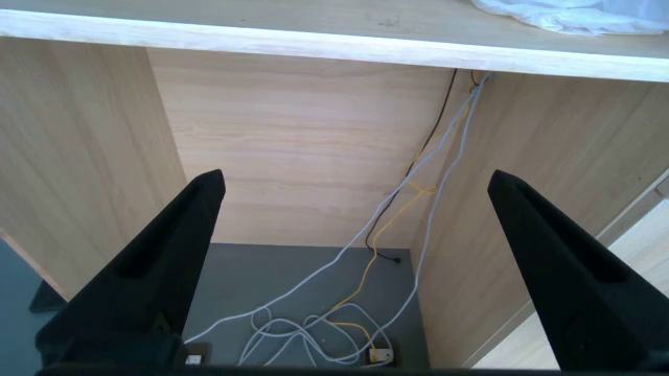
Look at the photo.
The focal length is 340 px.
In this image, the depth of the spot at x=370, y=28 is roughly 270 millimeters.
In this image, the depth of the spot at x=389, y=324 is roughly 1046 millimeters.
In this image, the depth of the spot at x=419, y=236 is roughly 1112 millimeters.
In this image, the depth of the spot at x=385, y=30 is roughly 269 millimeters.
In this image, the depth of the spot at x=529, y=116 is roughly 596 millimeters.
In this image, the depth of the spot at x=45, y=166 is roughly 478 millimeters.
